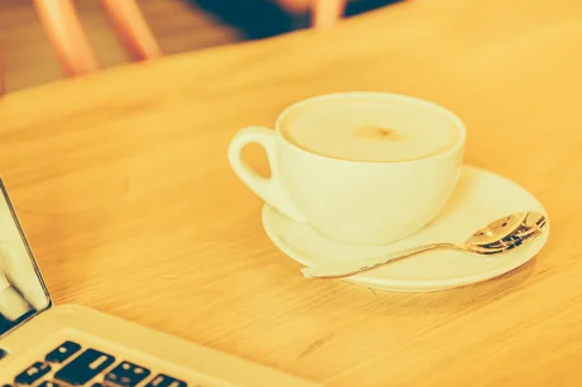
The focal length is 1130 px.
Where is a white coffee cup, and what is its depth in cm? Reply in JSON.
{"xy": [357, 163], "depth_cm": 55.6}
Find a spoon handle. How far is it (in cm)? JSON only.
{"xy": [368, 262], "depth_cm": 56.4}
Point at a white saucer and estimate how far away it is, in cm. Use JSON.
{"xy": [447, 227], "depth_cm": 60.3}
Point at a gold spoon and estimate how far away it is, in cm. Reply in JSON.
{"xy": [474, 245], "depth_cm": 57.9}
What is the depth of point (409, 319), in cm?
55.0
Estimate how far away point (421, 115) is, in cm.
62.2
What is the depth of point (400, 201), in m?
0.56
